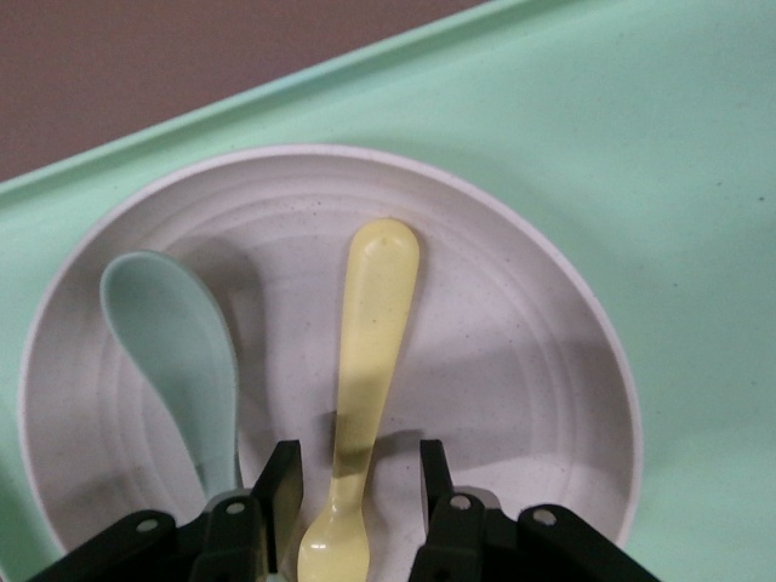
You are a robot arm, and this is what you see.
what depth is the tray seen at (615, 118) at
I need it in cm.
14.5 cm or so.
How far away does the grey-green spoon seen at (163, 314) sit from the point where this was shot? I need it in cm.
About 15.4 cm.
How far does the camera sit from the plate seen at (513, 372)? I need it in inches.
Estimated at 6.4 in.
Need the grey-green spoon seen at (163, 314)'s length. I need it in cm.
Around 7.1 cm, longest side.
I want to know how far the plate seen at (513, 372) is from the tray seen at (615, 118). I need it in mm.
Roughly 88 mm in a straight line.
